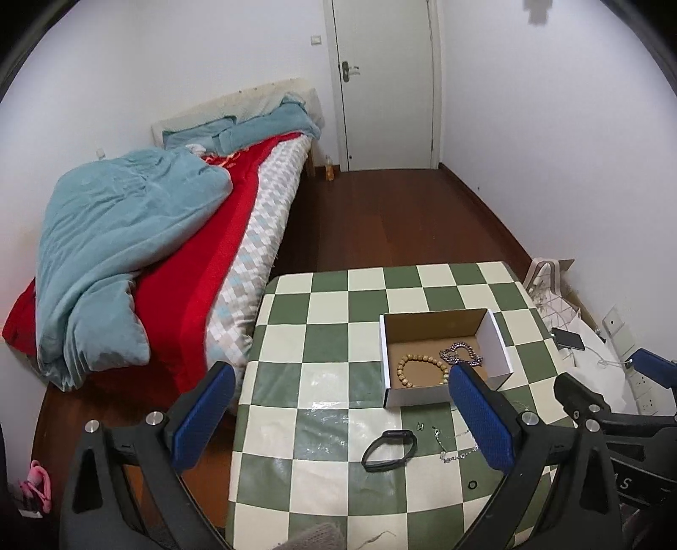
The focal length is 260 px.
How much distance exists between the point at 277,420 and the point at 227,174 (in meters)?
0.86

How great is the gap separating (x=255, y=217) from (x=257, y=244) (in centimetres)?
13.4

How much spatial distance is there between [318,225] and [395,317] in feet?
4.19

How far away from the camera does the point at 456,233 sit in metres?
1.42

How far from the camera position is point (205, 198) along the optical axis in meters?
0.70

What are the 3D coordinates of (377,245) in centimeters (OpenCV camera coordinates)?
(19.8, -22.3, 137.7)

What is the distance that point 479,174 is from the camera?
4.933 ft

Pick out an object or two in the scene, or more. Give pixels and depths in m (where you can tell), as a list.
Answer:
- heavy silver chain (461, 354)
- thin silver bracelet (457, 449)
- open cardboard box (417, 398): 0.317 m
- wooden bead bracelet (423, 370)
- black band (389, 444)

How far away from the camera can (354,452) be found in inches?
11.80

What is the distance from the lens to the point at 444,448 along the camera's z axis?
0.937 ft

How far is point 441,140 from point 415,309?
2218 mm

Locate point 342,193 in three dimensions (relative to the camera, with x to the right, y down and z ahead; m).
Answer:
(0.010, -0.712, 1.891)

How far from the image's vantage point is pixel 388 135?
1.99 metres

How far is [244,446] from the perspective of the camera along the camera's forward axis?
1.007 ft

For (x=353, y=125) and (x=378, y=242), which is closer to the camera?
(x=378, y=242)

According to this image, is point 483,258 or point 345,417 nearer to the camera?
point 345,417

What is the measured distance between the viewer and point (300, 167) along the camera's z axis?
49.00 inches

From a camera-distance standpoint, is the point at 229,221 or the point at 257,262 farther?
the point at 229,221
